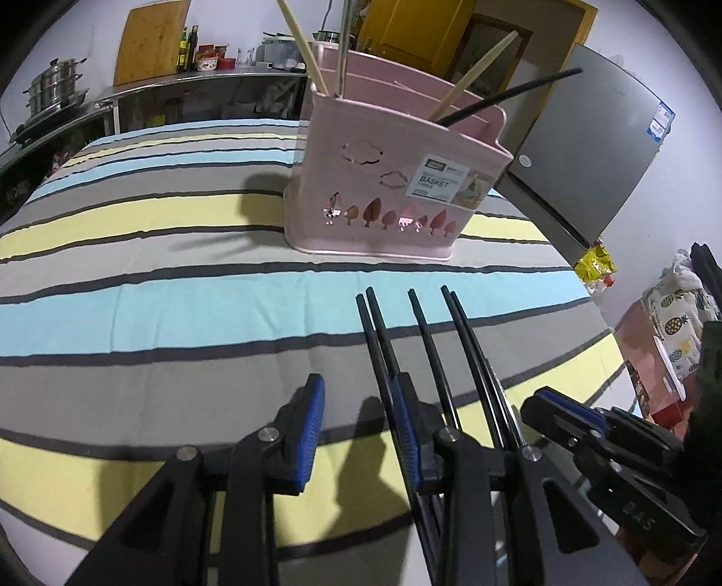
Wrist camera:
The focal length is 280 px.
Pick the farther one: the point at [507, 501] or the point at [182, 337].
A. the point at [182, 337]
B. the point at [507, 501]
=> A
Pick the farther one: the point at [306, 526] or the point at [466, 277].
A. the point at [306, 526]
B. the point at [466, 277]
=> B
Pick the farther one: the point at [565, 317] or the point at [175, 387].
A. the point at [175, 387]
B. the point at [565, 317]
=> B
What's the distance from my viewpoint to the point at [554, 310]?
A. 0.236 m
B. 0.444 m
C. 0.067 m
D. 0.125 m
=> A
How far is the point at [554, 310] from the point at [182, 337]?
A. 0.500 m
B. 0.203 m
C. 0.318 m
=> C
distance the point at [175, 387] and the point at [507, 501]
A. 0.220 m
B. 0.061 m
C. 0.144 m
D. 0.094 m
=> C
